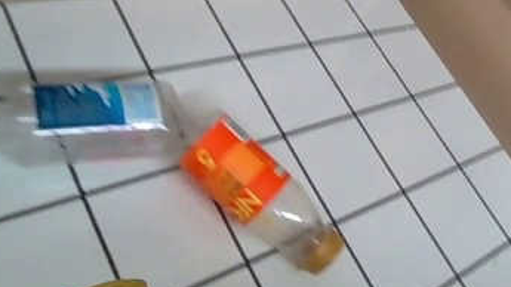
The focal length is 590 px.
If you cropped inward from the left edge of this photo, which would be cut off first, the blue-label bottle at column 67, row 120 or the orange-label bottle at column 256, row 190?
the blue-label bottle

If the gripper were lined up over the blue-label bottle at column 67, row 120 but meant to reach the orange-label bottle at column 256, row 190, which way should it shift in the image, left or right?
right

